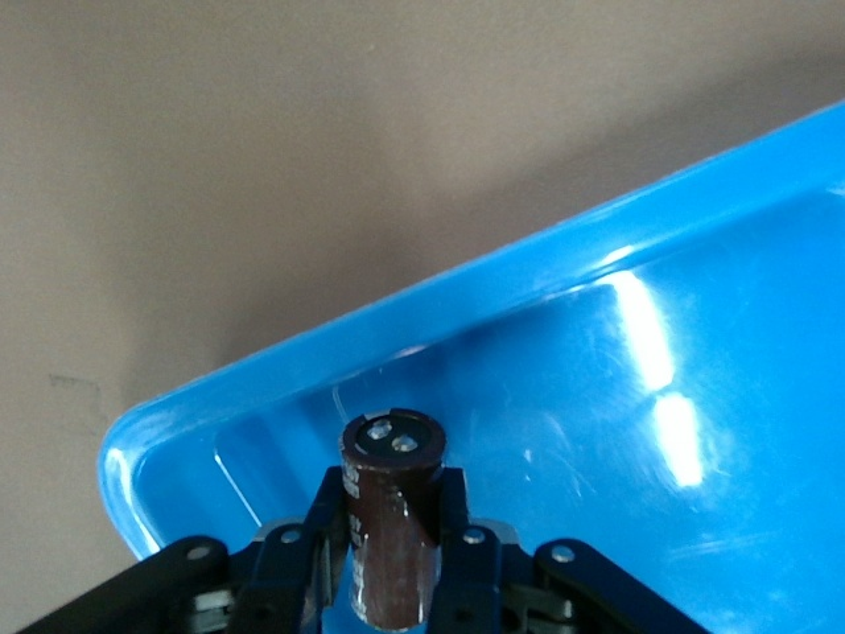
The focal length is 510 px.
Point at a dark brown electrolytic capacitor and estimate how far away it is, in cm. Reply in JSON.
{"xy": [394, 528], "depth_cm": 12.9}
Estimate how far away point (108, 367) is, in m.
0.18
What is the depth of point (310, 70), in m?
0.14
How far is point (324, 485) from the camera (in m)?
0.15
